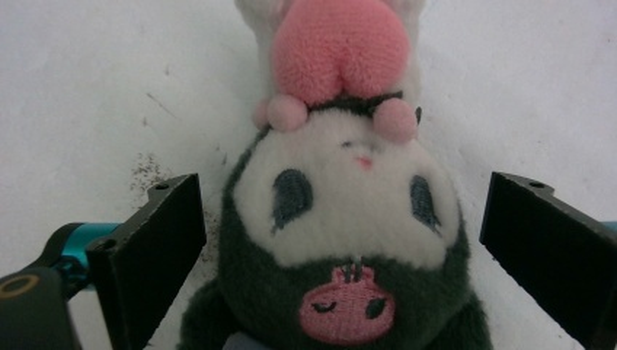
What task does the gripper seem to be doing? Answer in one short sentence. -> It seems to be getting ready to pick up a stuffed toy.
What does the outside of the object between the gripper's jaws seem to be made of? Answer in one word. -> Fabric
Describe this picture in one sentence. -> A soft toy with a white face, a dark hood and a pink heart lies upside down in view on a white surface with dark smudges, between two black gripper jaws.
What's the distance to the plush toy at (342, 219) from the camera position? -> 0.059m
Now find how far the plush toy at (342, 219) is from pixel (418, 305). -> 0.022m
